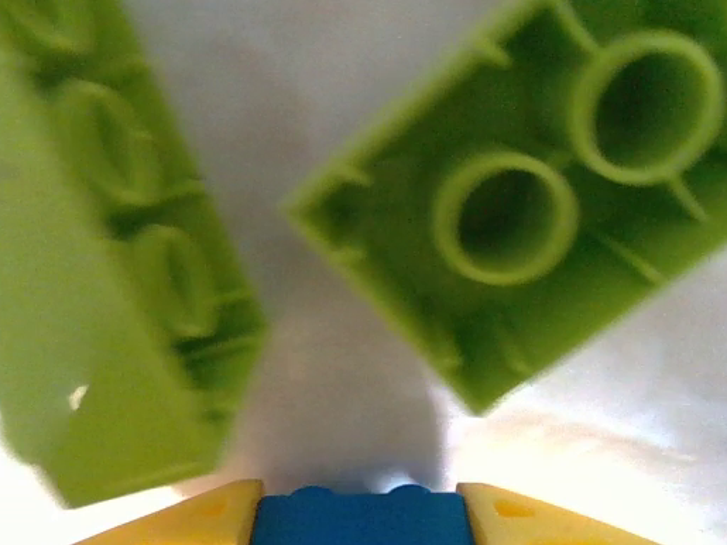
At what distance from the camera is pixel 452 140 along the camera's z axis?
0.221ft

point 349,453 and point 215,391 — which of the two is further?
point 349,453

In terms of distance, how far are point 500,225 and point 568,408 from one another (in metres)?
0.039

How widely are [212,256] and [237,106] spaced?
0.77 inches

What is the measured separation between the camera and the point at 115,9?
66 mm

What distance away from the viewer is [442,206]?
57 millimetres

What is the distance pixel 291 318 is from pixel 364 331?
11mm

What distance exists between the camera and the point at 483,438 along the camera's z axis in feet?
0.295

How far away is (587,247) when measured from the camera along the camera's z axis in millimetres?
65

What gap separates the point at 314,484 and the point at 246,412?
0.059 feet

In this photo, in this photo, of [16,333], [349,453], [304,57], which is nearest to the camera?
[16,333]

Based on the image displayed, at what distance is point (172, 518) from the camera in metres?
0.074

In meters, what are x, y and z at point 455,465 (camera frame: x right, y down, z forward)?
(0.015, 0.032, 0.092)

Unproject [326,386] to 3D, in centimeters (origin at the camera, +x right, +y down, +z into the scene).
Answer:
(-0.6, 1.8, 8.6)

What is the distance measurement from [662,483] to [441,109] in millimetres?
75

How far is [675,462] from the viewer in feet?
0.301

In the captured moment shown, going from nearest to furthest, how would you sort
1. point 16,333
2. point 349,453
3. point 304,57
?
point 16,333, point 304,57, point 349,453

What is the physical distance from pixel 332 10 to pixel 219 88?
1.7 cm

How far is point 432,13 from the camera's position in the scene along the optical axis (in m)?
0.068

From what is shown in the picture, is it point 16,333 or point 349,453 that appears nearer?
point 16,333

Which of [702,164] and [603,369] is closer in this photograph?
[702,164]

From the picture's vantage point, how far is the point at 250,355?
0.234 ft

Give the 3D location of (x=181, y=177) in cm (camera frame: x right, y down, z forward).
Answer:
(-2.3, -1.2, 7.1)
